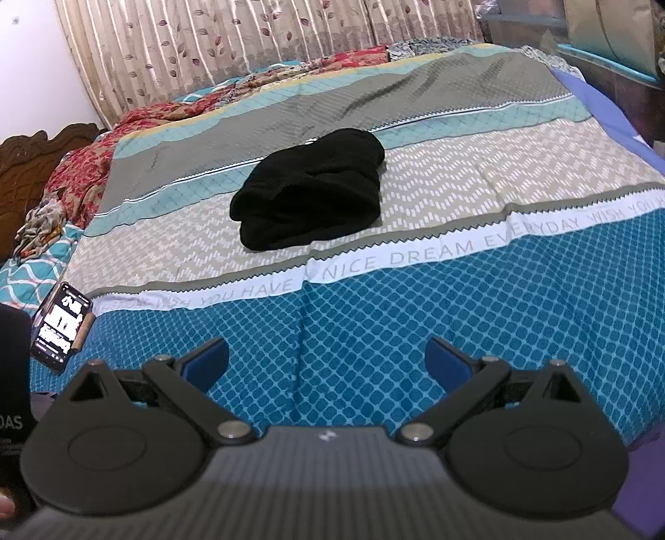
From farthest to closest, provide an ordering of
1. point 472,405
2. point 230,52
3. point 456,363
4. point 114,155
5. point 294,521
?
point 230,52
point 114,155
point 456,363
point 472,405
point 294,521

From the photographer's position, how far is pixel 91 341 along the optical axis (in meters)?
0.365

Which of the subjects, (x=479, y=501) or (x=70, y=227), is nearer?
(x=479, y=501)

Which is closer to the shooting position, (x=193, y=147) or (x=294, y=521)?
(x=294, y=521)

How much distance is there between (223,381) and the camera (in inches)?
10.59

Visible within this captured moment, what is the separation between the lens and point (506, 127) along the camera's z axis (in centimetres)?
48.5

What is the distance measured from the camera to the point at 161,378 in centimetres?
7.3

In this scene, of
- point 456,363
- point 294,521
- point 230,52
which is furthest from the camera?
point 230,52

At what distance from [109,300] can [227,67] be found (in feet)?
3.817

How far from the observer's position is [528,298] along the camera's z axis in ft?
0.730

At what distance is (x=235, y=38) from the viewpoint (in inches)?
40.24

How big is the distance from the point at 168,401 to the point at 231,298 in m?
0.299

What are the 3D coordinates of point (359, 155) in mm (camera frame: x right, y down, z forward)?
(45, -146, 389)

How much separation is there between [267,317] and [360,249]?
124mm

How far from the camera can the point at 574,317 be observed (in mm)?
188

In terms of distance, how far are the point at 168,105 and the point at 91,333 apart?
1.083 meters

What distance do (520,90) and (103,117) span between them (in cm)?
179.3

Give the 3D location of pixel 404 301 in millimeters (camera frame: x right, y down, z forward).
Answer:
(71, 31, 269)

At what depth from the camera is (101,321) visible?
391 millimetres

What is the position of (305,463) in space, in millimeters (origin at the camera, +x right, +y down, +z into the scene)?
(-3, 35, 47)

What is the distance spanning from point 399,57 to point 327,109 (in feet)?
1.131

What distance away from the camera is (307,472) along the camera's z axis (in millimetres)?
45

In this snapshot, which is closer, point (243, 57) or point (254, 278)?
point (254, 278)
